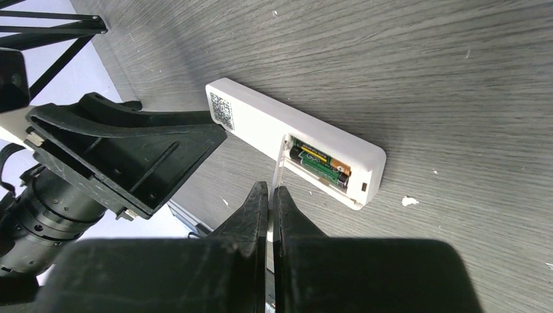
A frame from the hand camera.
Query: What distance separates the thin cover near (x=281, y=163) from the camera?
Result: 6.6 inches
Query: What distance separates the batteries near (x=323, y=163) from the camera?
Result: 6.6 inches
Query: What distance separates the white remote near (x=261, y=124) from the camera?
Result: 7.5 inches
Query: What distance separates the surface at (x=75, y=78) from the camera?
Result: 22.2 inches
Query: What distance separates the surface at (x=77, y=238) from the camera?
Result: 9.4 inches
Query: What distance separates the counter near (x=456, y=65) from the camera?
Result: 4.3 inches
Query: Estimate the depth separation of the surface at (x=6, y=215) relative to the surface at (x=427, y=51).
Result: 4.0 inches
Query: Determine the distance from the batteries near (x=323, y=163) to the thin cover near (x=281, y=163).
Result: 1.0 inches
